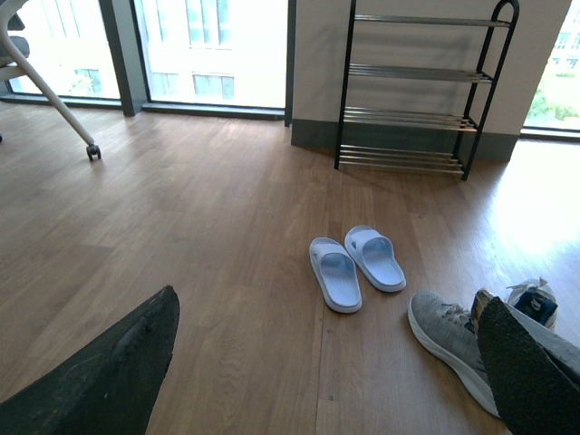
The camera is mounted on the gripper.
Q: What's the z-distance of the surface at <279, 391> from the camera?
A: 0.604 m
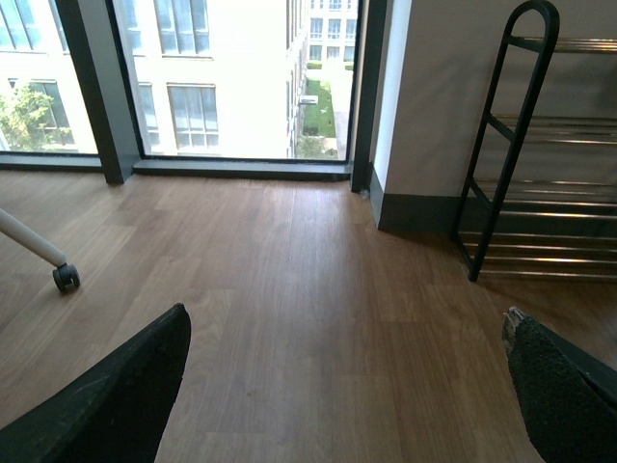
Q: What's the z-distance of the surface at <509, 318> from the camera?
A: 0.094 m
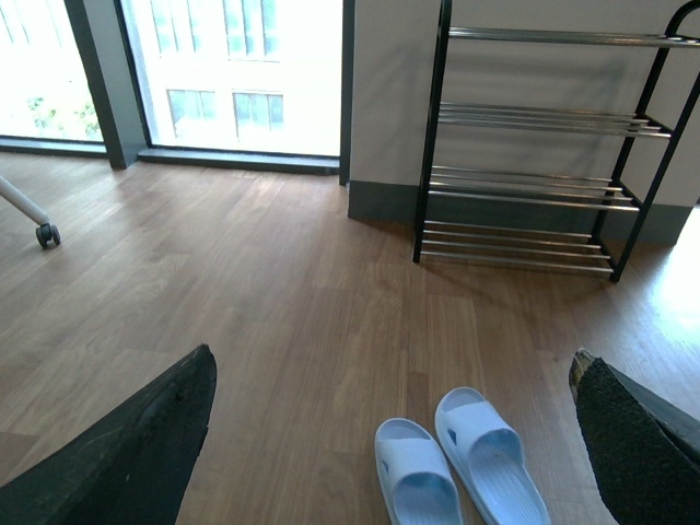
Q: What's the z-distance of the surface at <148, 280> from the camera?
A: 1.012 m
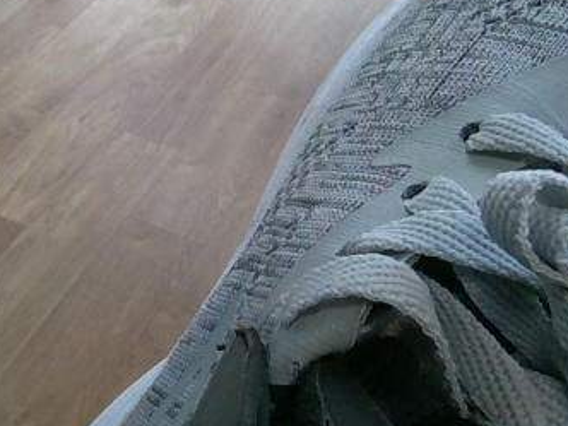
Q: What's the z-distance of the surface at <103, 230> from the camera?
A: 0.780 m
